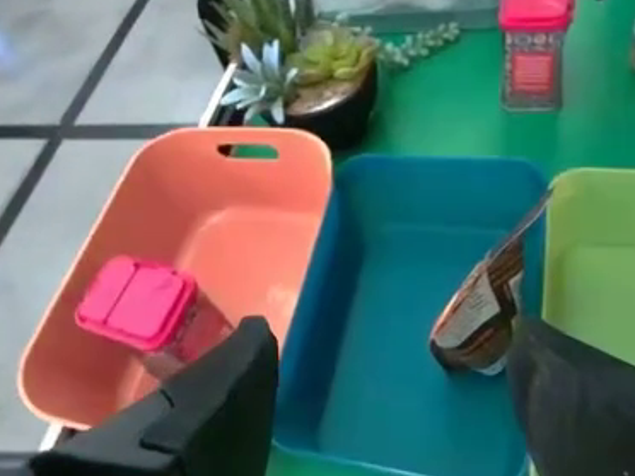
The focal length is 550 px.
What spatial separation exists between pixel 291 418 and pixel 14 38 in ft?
8.645

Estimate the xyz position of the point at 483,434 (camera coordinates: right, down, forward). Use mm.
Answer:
(92, 109, 300)

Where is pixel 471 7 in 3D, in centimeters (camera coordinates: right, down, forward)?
(13.4, -19.9, 47.6)

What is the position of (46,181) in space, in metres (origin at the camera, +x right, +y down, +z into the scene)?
(-0.866, -0.179, 1.806)

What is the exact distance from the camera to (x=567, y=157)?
39.1cm

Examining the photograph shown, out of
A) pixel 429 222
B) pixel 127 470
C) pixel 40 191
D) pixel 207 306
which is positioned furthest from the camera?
pixel 40 191

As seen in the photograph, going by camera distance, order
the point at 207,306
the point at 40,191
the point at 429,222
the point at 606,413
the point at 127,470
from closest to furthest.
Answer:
the point at 127,470
the point at 606,413
the point at 207,306
the point at 429,222
the point at 40,191

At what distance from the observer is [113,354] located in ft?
1.199

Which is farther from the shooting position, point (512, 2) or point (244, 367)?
point (512, 2)

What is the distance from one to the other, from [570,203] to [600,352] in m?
0.255

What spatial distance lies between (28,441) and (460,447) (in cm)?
131.1

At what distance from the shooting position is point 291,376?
289 mm

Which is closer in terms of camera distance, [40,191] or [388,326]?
[388,326]

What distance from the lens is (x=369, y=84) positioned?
405 mm

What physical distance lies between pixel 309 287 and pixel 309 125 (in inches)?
5.69

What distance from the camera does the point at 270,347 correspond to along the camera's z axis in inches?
3.63

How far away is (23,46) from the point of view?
233.4 centimetres

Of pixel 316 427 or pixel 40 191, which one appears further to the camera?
pixel 40 191

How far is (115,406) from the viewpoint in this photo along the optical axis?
357mm

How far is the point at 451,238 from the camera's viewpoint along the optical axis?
1.229ft

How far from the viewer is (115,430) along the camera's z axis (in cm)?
6.3

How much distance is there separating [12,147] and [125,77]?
457 millimetres

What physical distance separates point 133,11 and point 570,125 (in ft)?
7.349
